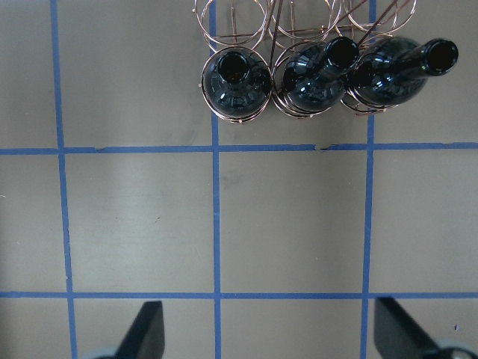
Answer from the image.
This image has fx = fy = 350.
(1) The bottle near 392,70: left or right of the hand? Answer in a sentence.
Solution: Relative to the gripper, the bottle near 392,70 is on the right.
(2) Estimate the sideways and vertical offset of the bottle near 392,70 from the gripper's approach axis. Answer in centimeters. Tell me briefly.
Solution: Go 13.9 centimeters to the right and 15.0 centimeters up.
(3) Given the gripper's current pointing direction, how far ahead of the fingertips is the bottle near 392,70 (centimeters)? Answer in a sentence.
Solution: The along-axis distance from the fingertips to the bottle near 392,70 works out to 19.9 centimeters.
